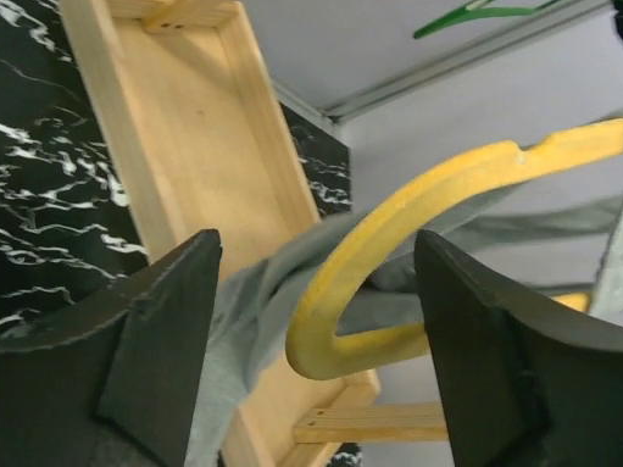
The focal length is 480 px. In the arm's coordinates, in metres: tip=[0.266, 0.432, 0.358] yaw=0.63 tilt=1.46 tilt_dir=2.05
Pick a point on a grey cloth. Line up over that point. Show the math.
Grey cloth: at (242, 332)
Where the gripper would land: (316, 241)
Error right in the image ≈ 0.204 m, after correcting for the viewing angle (in raw pixels, the point is left of the landing spot)
Error up in the image ≈ 0.037 m, after correcting for the viewing angle (in raw pixels, the point is below the landing spot)
Image right, in the arm's axes = (cos(yaw), sin(yaw)) = (cos(0.63), sin(0.63)) = (0.808, 0.589)
Image up, in the arm's axes = (-sin(yaw), cos(yaw)) = (-0.589, 0.808)
Move = error right * image right + error up * image up = 0.204 * (0.808, 0.589) + 0.037 * (-0.589, 0.808) = (0.143, 0.150) m
Goal = tip + move = (0.266, 0.432) + (0.143, 0.150) = (0.409, 0.582) m
Length of the move = sqrt(0.143^2 + 0.150^2) = 0.207 m
Lined up before the move (within 0.02 m)? 0.207 >= 0.02, so no
